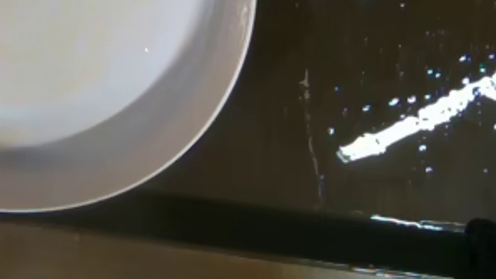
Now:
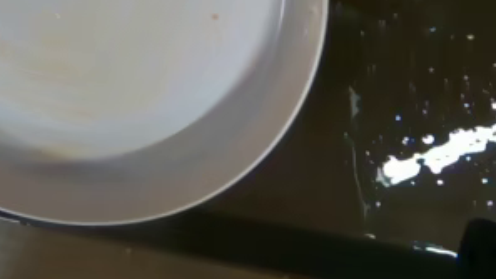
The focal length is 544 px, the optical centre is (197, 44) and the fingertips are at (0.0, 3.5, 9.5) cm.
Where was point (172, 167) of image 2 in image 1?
[113, 149]
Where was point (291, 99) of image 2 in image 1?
[227, 73]
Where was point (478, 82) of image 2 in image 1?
[411, 50]
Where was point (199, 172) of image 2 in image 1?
[140, 153]
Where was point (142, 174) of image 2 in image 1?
[83, 158]
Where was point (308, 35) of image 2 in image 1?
[240, 7]
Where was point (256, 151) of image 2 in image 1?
[195, 128]
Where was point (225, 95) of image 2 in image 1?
[164, 72]
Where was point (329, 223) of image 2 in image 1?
[286, 198]
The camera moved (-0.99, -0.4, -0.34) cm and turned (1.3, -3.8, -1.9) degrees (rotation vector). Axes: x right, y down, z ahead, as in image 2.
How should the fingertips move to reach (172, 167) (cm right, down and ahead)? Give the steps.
Match in image 1: (113, 149)
Lens distortion: small
Without the rotation = (113, 149) rotated by (-1.3, 3.8, 1.9) degrees = (146, 159)
Shift in x = 146 − 172 = -26 px
Pixels from centre = 146 − 197 = -51 px
Depth = (focal length × move right − pixels from centre × move ahead) ÷ shift = (544 × (-0.99) − (-51) × (-0.34)) ÷ (-26) = (-538.56 − 17.34) ÷ (-26) = -555.9 ÷ (-26) = 21.4 cm
Right of the camera = (x − centre x) × depth ÷ focal length = (172 − 197) × 21.4 ÷ 544 = -1.0 cm
Down from the camera = (y − centre y) × depth ÷ focal length = (167 − 44) × 21.4 ÷ 544 = 4.8 cm
Offset = (right, down, depth) − fingertips = (-1.0, 4.8, 21.4) − (0.0, 3.5, 9.5) = (-1.0, 1.3, 11.9) cm
Between the fingers? no
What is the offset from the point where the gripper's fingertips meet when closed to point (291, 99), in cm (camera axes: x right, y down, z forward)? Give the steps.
Match in image 1: (227, 73)
Lens distortion: small
Without the rotation = (227, 73) rotated by (-1.3, 3.8, 1.9) degrees = (262, 87)
Shift in x = 262 − 291 = -29 px
Pixels from centre = 262 − 197 = 65 px
Depth = (focal length × move right − pixels from centre × move ahead) ÷ shift = (544 × (-0.99) − 65 × (-0.34)) ÷ (-29) = (-538.56 − (-22.1)) ÷ (-29) = -516.46 ÷ (-29) = 17.8 cm
Right of the camera = (x − centre x) × depth ÷ focal length = (291 − 197) × 17.8 ÷ 544 = 3.1 cm
Down from the camera = (y − centre y) × depth ÷ focal length = (99 − 44) × 17.8 ÷ 544 = 1.8 cm
Offset = (right, down, depth) − fingertips = (3.1, 1.8, 17.8) − (0.0, 3.5, 9.5) = (3.1, -1.7, 8.3) cm
Between the fingers? no
